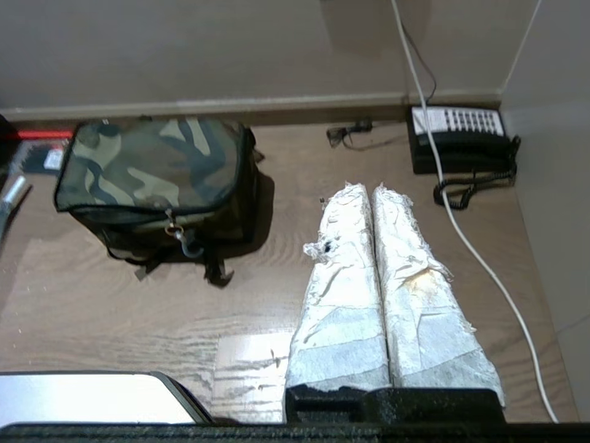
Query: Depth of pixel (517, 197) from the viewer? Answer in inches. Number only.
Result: 30.8
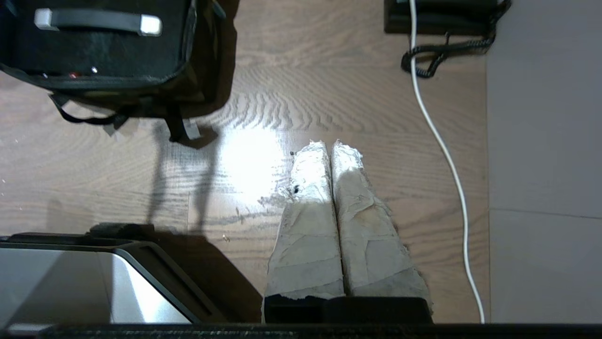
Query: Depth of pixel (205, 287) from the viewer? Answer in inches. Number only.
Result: 23.4
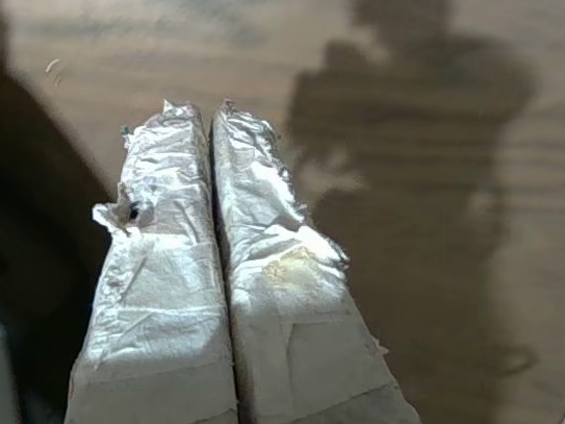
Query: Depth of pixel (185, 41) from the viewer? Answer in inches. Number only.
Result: 20.5
